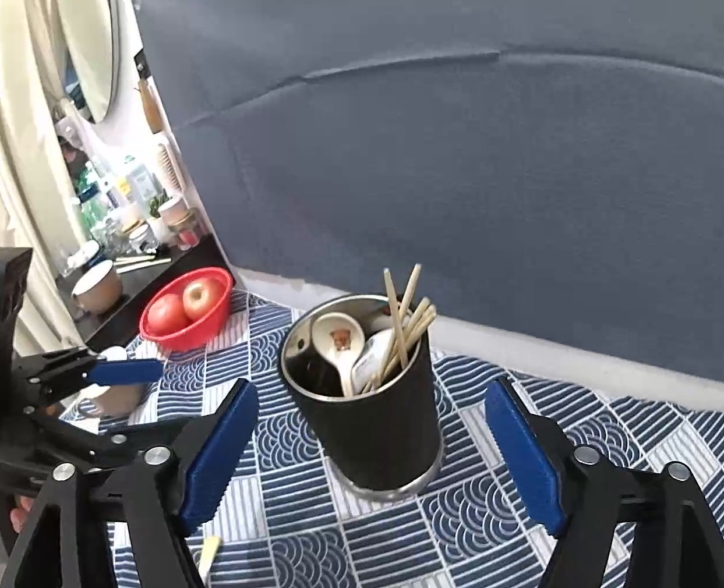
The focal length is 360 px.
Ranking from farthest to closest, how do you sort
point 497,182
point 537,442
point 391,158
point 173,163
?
point 173,163
point 391,158
point 497,182
point 537,442

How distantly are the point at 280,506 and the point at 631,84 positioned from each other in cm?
47.1

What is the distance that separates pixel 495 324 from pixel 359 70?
1.042 ft

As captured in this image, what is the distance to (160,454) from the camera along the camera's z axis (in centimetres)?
7.3

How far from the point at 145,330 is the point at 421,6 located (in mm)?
576

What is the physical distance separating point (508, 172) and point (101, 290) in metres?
0.67

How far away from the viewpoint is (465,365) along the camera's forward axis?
39.1 cm

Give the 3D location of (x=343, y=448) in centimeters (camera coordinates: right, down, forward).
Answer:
(-1.3, 11.3, 24.6)

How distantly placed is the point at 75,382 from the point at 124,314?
0.47 meters

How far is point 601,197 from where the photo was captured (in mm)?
240

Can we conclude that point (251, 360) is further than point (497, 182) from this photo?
Yes

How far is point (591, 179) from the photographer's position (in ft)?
0.78

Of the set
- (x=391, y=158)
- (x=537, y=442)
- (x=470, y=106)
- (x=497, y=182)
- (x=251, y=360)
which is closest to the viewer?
(x=537, y=442)

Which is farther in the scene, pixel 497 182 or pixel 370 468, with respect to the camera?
pixel 497 182

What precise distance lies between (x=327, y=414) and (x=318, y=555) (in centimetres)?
16.5

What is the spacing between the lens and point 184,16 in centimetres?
35.1

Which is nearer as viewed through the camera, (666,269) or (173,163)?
(666,269)

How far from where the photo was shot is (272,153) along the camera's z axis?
1.418 ft

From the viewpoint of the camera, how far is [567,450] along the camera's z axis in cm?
7.5

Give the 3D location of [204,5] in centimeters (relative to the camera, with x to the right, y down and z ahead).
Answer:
(-21.1, -38.0, 32.3)

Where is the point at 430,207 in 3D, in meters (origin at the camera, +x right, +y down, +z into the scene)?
(0.069, -0.088, 0.354)

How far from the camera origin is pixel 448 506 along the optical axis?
0.27m

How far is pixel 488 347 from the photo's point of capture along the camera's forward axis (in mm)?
406
